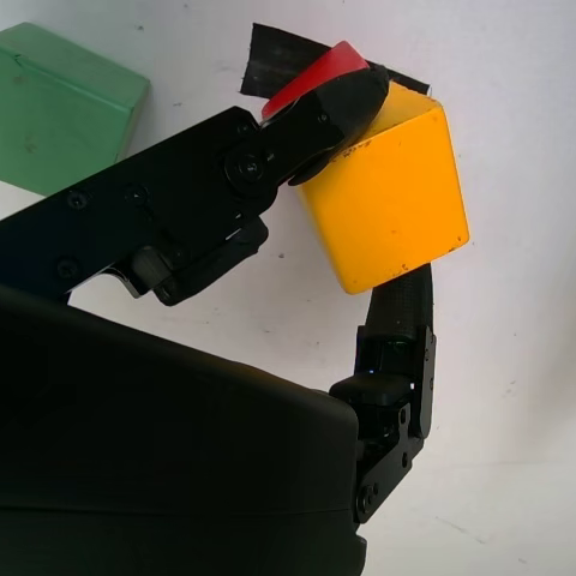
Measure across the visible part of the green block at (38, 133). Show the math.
True size ≈ 6.0 cm
Edge pixels: (20, 187), (71, 43)
Size in the image = √((71 − 20)² + (187 − 43)²) = 153 px
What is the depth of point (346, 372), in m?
0.335
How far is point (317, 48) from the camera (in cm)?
20.7
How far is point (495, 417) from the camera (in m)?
0.395
